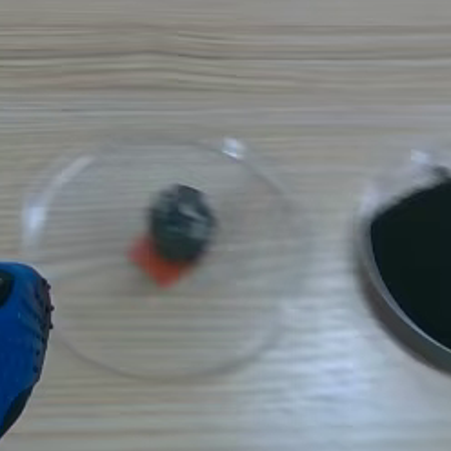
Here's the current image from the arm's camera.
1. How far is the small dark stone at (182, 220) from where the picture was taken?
It's about 22 cm away.
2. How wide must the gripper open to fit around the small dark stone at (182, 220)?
2 cm wide.
